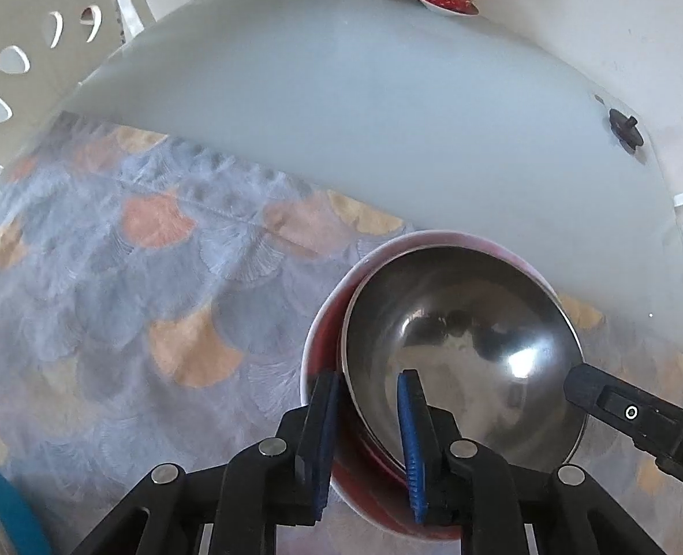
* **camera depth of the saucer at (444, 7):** 39.3 cm
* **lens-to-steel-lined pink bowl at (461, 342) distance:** 16.4 cm
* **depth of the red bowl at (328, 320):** 13.5 cm
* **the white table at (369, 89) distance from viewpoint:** 29.9 cm
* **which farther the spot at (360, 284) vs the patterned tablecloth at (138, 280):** the patterned tablecloth at (138, 280)
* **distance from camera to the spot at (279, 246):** 21.4 cm
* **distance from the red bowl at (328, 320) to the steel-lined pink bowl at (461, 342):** 7.1 cm
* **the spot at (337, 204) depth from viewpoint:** 23.3 cm
